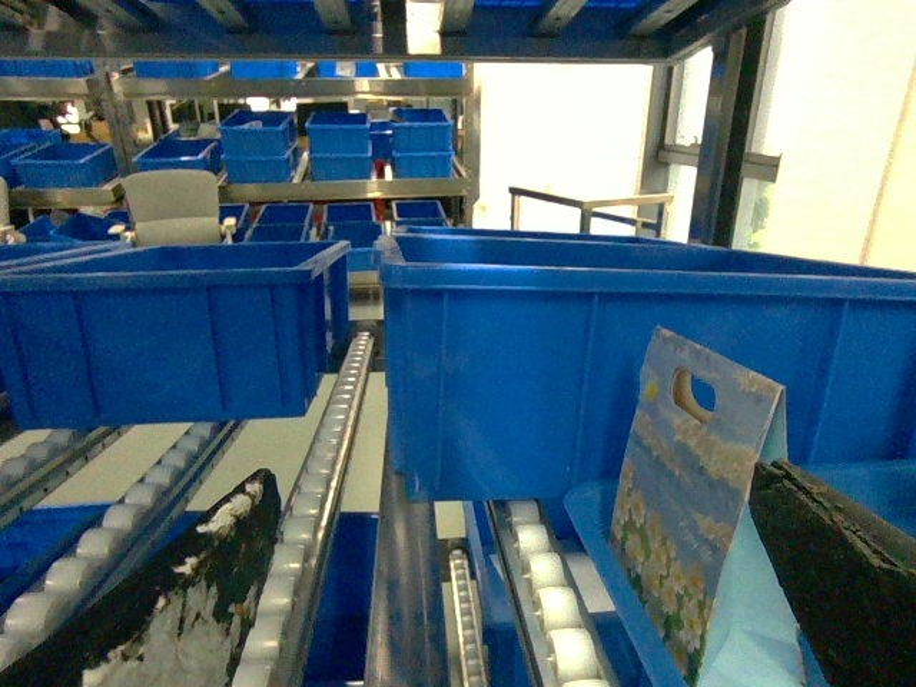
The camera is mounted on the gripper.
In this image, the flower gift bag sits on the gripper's right.
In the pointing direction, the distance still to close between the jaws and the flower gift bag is 5.8 in.
